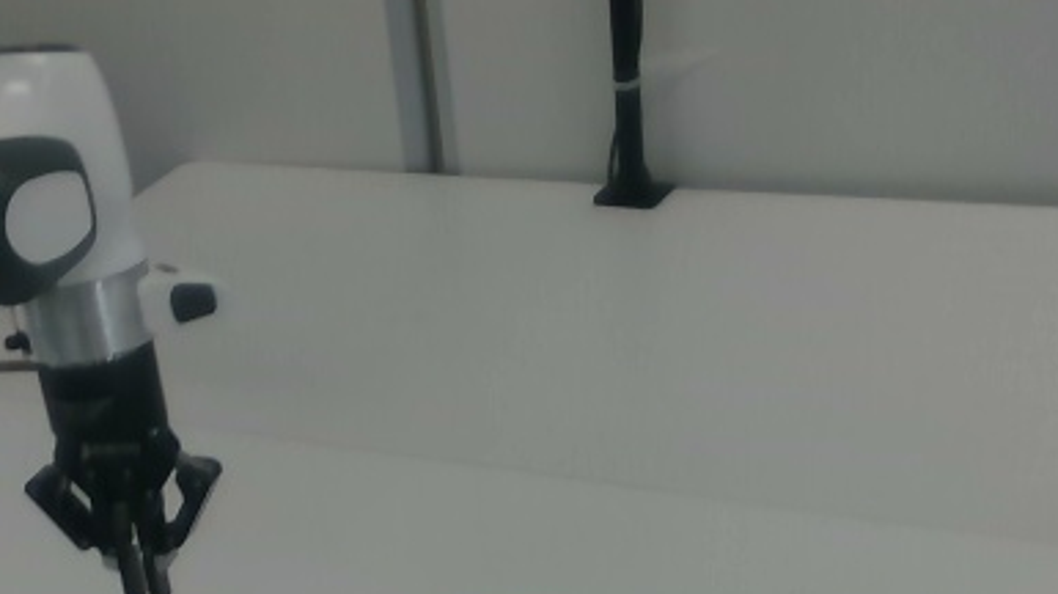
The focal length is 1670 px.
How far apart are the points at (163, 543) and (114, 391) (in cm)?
11.6
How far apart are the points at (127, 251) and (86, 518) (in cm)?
19.8
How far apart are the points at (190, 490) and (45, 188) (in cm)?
22.7
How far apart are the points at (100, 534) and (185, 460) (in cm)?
8.2
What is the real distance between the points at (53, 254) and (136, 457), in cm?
17.6
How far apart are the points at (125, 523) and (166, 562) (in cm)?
3.9
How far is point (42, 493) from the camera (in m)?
1.088
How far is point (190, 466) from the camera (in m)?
1.061
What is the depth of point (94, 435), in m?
1.031
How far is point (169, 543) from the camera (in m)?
1.082
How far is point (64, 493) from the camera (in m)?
1.094
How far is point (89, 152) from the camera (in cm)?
96.5
